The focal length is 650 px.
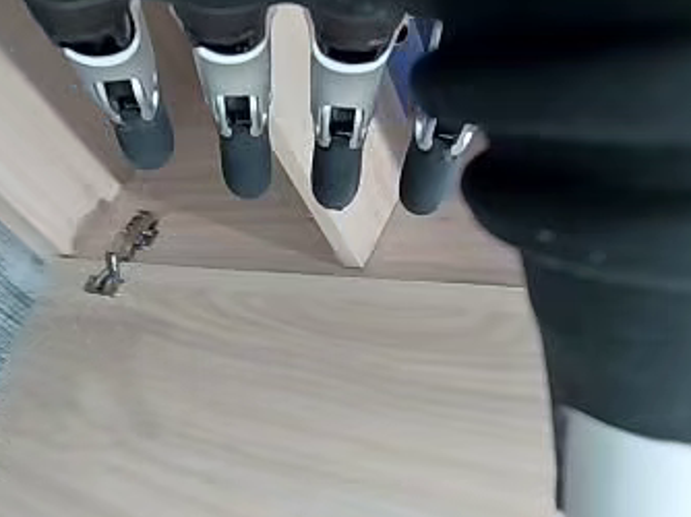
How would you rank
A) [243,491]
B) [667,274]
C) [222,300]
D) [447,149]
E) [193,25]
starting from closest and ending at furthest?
[667,274] < [193,25] < [447,149] < [243,491] < [222,300]

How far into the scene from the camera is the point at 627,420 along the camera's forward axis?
0.07 meters

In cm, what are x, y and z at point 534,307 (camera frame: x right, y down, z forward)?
(2.0, 0.5, 7.1)

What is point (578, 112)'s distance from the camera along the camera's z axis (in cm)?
5.5

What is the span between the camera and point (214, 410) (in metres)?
0.48

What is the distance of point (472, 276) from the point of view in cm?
44.5

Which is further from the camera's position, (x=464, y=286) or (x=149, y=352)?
(x=149, y=352)

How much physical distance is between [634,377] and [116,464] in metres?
0.51

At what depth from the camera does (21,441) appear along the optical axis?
567mm

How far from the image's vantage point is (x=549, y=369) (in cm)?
7.3

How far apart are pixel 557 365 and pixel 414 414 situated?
350mm

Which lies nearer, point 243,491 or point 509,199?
point 509,199

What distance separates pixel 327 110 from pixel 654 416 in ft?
0.38

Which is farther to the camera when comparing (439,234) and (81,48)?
(439,234)

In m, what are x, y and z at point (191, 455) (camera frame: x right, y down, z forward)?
(-0.117, 0.149, 0.467)

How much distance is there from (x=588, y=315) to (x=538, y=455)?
33.2cm

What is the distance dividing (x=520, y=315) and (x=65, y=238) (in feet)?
1.62

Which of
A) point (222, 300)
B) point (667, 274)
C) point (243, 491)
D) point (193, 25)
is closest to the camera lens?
point (667, 274)

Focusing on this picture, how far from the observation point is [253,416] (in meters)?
0.46

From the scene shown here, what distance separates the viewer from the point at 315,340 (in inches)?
18.55

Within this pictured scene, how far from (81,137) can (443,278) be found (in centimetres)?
45.2

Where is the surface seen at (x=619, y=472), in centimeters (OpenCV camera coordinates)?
(2.9, 2.3, 7.0)

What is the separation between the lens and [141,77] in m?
0.15
